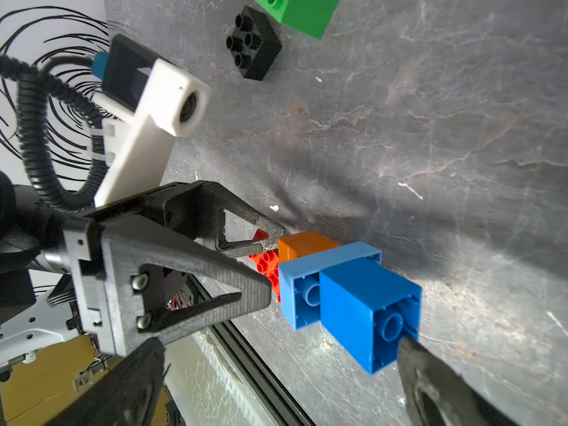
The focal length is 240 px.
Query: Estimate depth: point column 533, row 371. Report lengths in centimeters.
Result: The z-distance from the camera to point column 533, row 371 is 11.8 cm.
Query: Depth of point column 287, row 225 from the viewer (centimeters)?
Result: The depth of point column 287, row 225 is 21.4 cm.
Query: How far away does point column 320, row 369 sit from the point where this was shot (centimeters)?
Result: From the viewpoint of this photo, point column 320, row 369 is 22.5 cm away.
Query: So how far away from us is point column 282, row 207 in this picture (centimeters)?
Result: In this image, the depth of point column 282, row 207 is roughly 21.4 cm.
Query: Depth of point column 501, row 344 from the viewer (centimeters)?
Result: Point column 501, row 344 lies at roughly 12.4 cm from the camera.
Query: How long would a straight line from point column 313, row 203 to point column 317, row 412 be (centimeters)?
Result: A straight line from point column 313, row 203 to point column 317, row 412 would be 20.1 cm long.
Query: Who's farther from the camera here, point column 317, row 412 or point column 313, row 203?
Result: Depth comparison of point column 317, row 412 and point column 313, row 203: the farther is point column 317, row 412.
